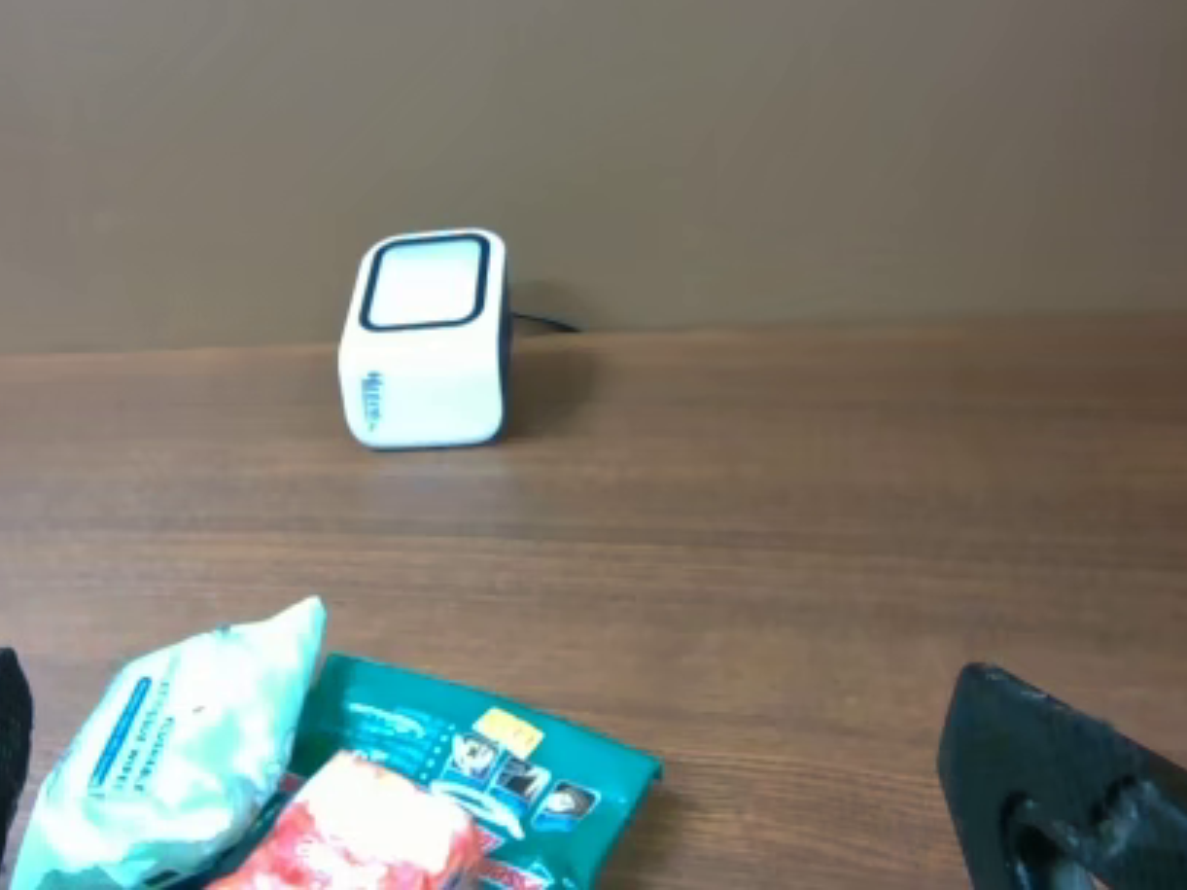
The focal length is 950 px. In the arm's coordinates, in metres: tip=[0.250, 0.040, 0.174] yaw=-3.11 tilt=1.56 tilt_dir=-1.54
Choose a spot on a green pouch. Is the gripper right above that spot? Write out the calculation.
Green pouch: at (549, 783)
Spot straight below the gripper: below the image
Gap right in the image ≈ -0.003 m
Gap up in the image ≈ 0.137 m
Image right, in the arm's axes = (cos(yaw), sin(yaw)) = (cos(-3.11), sin(-3.11)) = (-1.000, -0.032)
Image up, in the arm's axes = (-sin(yaw), cos(yaw)) = (0.032, -1.000)
Move = gap right × image right + gap up × image up = -0.003 × (-1.000, -0.032) + 0.137 × (0.032, -1.000) = (0.007, -0.137) m
Target = tip + move = (0.250, 0.040) + (0.007, -0.137) = (0.257, -0.097) m
Distance to move = √(0.007² + (-0.137)²) = 0.137 m
Lined up (within 0.02 m)? 0.137 ≥ 0.02, so no
